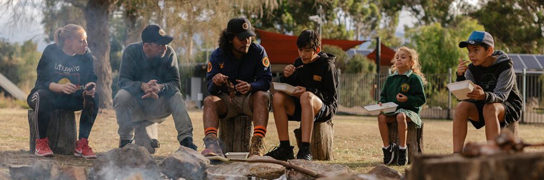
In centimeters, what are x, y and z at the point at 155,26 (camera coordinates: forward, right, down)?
(546, -101, -56)

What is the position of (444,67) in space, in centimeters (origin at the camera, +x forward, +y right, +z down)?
(2267, 625, -82)

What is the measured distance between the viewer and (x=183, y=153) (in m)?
3.84

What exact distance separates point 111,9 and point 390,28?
89.2 ft

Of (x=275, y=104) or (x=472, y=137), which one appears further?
(x=472, y=137)

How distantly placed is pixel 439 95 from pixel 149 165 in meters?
16.0

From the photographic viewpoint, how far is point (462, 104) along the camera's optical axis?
16.6ft

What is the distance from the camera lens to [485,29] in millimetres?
32281

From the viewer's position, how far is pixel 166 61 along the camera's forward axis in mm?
5566

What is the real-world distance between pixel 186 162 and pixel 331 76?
1929mm

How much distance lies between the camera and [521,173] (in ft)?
6.68

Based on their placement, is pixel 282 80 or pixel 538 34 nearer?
pixel 282 80

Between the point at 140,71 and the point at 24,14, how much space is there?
855 centimetres

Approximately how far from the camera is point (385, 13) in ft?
132

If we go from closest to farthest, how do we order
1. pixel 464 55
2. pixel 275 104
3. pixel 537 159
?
1. pixel 537 159
2. pixel 275 104
3. pixel 464 55

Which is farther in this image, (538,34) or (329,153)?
(538,34)

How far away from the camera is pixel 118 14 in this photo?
652 inches

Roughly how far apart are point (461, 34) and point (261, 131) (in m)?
20.5

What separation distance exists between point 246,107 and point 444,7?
33.7 metres

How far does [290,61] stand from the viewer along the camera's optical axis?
21.8 meters

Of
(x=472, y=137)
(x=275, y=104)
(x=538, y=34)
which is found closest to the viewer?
(x=275, y=104)

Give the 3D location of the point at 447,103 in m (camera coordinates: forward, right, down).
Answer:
(18.53, 5.17, 0.40)

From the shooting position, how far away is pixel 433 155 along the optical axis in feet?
7.36
